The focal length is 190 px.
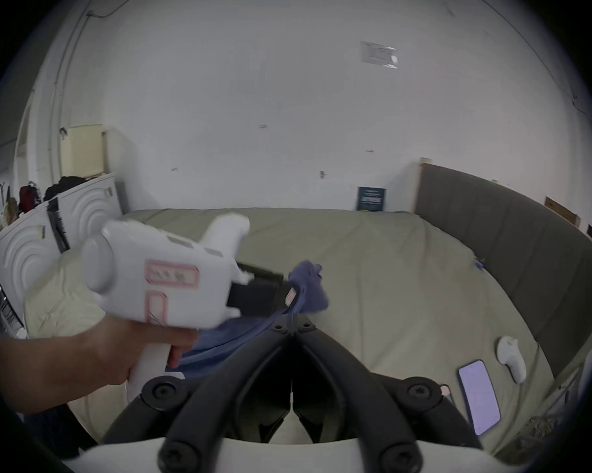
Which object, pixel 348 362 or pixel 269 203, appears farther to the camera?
pixel 269 203

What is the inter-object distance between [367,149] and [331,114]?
11.18 inches

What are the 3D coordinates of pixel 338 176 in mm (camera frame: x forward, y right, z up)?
(1030, 249, 347)

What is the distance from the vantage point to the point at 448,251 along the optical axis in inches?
20.16

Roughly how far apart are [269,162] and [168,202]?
823mm

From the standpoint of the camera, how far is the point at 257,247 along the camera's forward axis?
2.010 ft

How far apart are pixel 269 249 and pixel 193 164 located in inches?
34.92

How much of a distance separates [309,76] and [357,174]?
637 millimetres

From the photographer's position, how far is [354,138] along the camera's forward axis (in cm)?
92.4

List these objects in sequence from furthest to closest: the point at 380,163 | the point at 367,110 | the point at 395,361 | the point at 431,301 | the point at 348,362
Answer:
the point at 380,163 → the point at 367,110 → the point at 431,301 → the point at 395,361 → the point at 348,362

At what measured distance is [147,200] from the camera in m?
1.161

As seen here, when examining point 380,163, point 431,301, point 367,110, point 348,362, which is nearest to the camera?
point 348,362

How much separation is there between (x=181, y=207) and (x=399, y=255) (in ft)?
4.420

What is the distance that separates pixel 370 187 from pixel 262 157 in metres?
0.659

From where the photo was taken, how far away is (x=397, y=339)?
29.1 centimetres

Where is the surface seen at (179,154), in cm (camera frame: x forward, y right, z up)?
(100.6, -77.6, 54.8)

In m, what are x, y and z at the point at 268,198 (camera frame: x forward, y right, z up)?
(1.106, -0.165, 0.231)

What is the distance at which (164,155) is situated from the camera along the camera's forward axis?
1.007 meters

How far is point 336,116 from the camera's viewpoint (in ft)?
2.874

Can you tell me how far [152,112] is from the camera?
33.87 inches

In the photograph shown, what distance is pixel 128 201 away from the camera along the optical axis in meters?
1.172

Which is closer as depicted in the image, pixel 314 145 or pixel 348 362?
pixel 348 362

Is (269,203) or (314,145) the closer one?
(314,145)
